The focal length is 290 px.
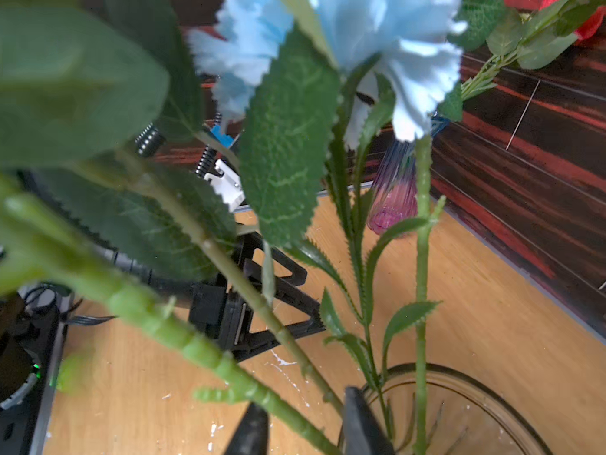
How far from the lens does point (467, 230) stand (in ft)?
1.952

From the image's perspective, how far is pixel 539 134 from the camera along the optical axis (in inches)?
19.18

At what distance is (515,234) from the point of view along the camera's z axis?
548mm

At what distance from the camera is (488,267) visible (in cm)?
53.1

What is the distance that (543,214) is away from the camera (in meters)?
0.499

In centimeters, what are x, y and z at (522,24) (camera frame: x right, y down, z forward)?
(24.7, -21.2, 33.9)

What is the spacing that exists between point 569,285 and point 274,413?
59.8 cm

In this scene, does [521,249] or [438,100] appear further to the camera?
[521,249]

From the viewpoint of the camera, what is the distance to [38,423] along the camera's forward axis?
0.300 m

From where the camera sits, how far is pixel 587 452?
317 millimetres

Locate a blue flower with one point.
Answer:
(397, 33)

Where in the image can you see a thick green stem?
(193, 344)

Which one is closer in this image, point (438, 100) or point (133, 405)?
point (438, 100)

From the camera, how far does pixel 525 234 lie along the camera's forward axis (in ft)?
1.746

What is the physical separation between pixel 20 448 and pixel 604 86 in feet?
2.607

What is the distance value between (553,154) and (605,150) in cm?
6.3

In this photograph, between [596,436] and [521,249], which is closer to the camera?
[596,436]

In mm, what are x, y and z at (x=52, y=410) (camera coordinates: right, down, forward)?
(-279, 189, 313)

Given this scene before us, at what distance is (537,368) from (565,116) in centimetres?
34.7
